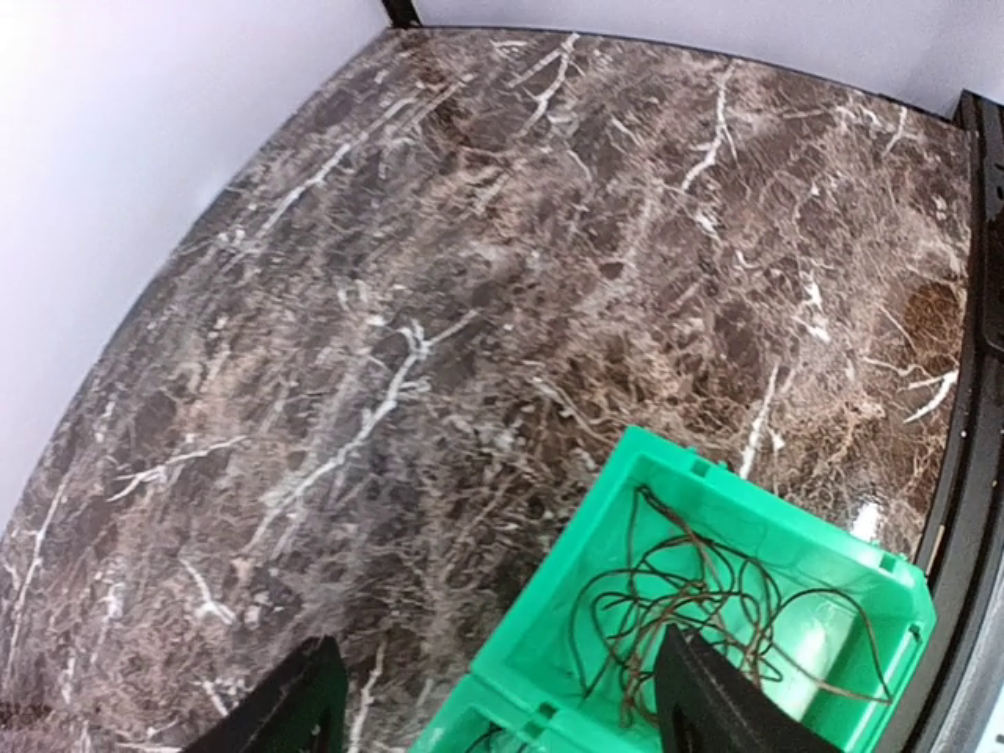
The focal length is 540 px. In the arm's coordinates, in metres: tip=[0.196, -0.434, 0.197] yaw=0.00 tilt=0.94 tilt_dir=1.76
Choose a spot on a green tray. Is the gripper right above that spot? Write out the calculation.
Green tray: at (873, 581)
Going straight down, the gripper lands at: (589, 649)
Gap right in the image ≈ 0.125 m
Gap up in the image ≈ 0.010 m
Image right, in the arm's axes = (cos(yaw), sin(yaw)) = (cos(0.00), sin(0.00)) = (1.000, 0.000)
Image up, in the arm's axes = (-sin(yaw), cos(yaw)) = (0.000, 1.000)
Move = gap right * image right + gap up * image up = 0.125 * (1.000, 0.000) + 0.010 * (0.000, 1.000) = (0.125, 0.010) m
New position = tip + move = (0.196, -0.434) + (0.125, 0.010) = (0.321, -0.424) m
Length of the move = sqrt(0.125^2 + 0.010^2) = 0.125 m
Lined up (within 0.02 m)? 0.125 >= 0.02, so no
